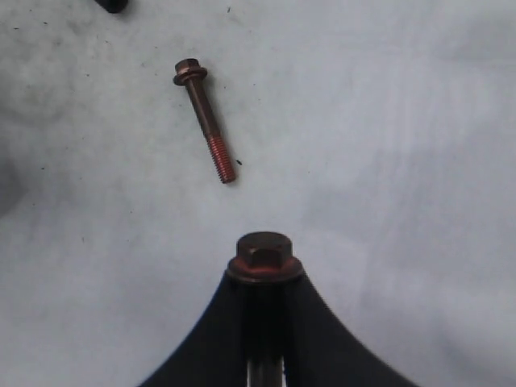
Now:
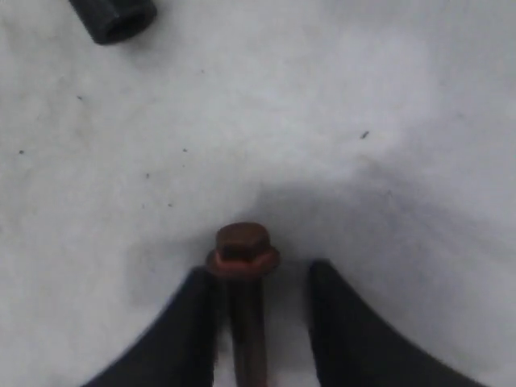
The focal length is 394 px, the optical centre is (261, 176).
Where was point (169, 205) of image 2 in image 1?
[149, 63]
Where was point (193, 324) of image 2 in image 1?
on the gripper
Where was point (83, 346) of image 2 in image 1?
[125, 145]
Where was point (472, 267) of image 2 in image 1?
[293, 40]
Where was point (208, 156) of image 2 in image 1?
[160, 36]
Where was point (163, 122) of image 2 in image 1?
[137, 28]
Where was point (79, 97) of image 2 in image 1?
[102, 30]
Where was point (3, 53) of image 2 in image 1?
[69, 24]
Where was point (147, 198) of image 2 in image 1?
[139, 64]
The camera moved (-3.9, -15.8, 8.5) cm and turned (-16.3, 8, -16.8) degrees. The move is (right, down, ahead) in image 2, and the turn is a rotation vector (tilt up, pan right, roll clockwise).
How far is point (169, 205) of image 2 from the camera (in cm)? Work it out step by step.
In image 1: (149, 63)
Lens distortion: small
Without the rotation = (149, 63) rotated by (16.3, -8, 16.8) degrees = (129, -126)
Parallax in y = -126 - 205 = -331 px
Pixels from centre = -126 - 176 = -302 px
Depth = (focal length * move down - pixels from centre * move ahead) / parallax = (394 * (-15.8) - (-302) * 8.5) / (-331) = (-6225.2 - (-2567)) / (-331) = -3658.2 / (-331) = 11.1 cm
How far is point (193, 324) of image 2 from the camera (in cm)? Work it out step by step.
In image 1: it moves with the camera, so can't triangulate
Depth by eye ≈ 9.6 cm
